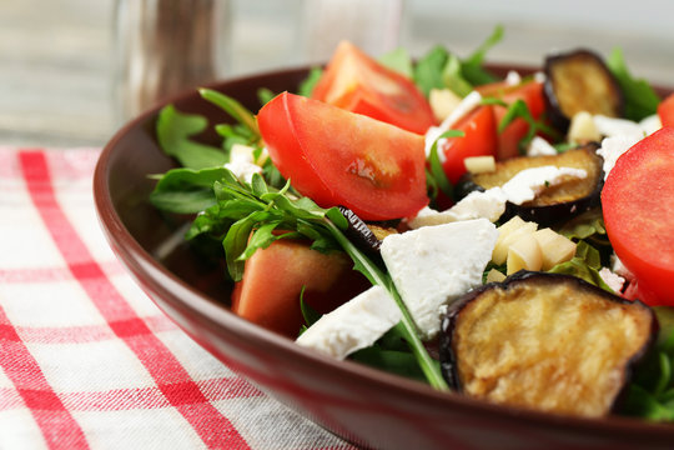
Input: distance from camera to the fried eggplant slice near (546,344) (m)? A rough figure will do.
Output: Approximately 0.30 metres.
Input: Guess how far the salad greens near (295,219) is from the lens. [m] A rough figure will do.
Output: Approximately 0.35 metres.
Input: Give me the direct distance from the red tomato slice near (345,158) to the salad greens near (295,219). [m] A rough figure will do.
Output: Approximately 0.03 metres.
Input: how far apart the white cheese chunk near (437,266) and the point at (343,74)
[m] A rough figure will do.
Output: Approximately 0.14 metres.
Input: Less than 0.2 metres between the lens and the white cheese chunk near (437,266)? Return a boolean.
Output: False
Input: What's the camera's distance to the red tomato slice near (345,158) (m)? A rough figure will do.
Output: Approximately 0.37 metres.
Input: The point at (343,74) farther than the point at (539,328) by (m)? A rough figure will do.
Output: Approximately 0.14 metres.
